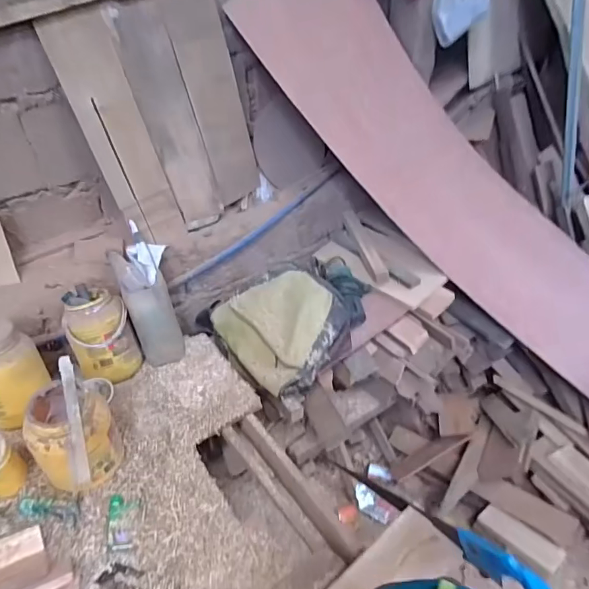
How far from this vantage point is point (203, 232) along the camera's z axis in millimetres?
1386

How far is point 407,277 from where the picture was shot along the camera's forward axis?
1.452 meters

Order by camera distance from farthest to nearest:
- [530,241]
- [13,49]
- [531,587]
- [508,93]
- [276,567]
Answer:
1. [508,93]
2. [530,241]
3. [13,49]
4. [276,567]
5. [531,587]

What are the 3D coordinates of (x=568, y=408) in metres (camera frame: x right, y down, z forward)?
(0.917, 0.390, 1.537)

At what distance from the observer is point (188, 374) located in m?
1.139

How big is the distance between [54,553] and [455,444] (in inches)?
48.95

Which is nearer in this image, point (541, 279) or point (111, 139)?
point (111, 139)

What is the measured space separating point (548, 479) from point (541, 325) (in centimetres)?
61.3

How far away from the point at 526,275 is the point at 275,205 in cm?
98.7

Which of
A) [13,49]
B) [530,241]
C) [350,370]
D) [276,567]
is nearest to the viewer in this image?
[276,567]

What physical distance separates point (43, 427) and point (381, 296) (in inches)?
40.17

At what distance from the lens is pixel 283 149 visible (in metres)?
1.521

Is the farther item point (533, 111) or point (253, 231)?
point (533, 111)

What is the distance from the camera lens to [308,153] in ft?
5.136

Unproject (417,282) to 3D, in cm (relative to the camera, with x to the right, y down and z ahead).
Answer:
(38.4, -3.3, 143.6)

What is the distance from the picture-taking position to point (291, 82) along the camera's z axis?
4.482ft

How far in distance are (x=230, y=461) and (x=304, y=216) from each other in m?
0.861

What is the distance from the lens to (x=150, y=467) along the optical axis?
903 mm

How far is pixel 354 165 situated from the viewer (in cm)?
158.2

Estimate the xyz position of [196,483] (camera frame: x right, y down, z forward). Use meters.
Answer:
(-0.211, 0.406, 0.899)

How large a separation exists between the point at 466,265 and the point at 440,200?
27.7 centimetres

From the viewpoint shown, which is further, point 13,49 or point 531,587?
point 13,49

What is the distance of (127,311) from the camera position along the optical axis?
3.529 feet
